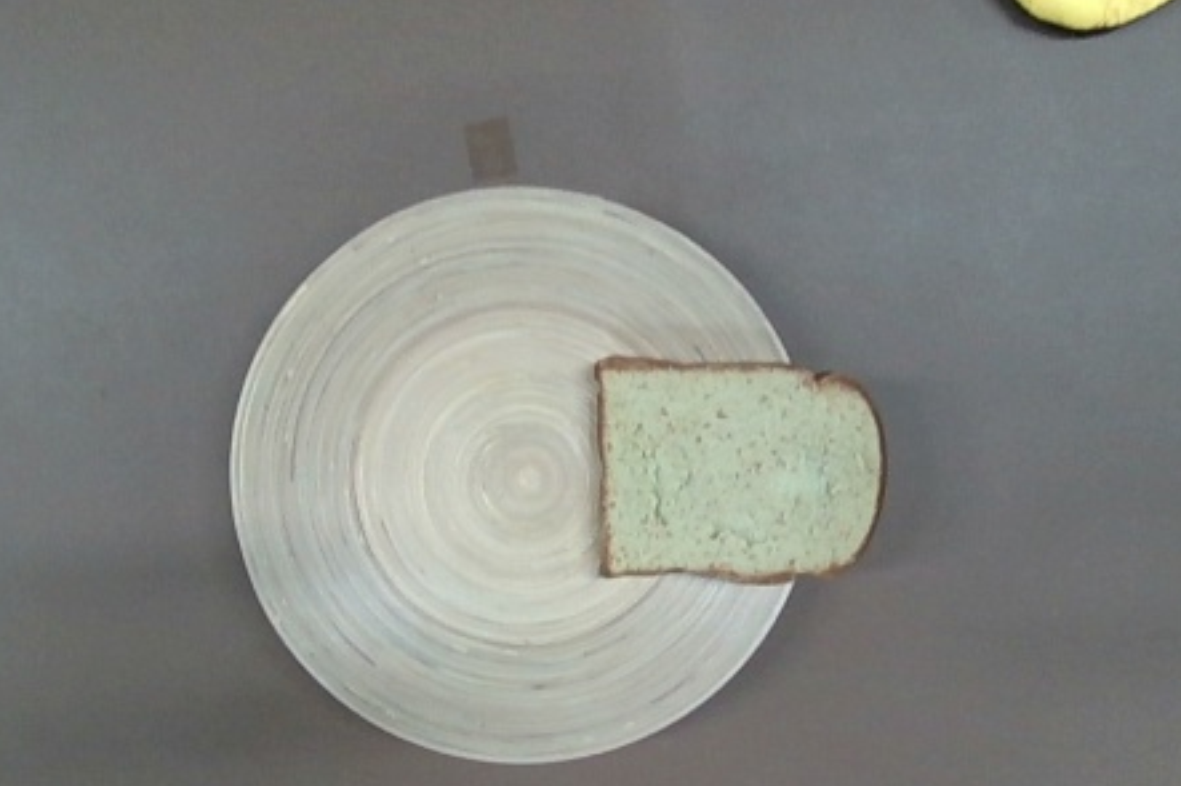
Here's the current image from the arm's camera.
(1) To bring the bread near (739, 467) to the plate near (414, 467), should the robot move it toward the left or the right side of the image?
A: left
B: right
Solution: A: left
(2) Does the bread measure narrower than 0.3 m?
A: No
B: Yes
Solution: B: Yes
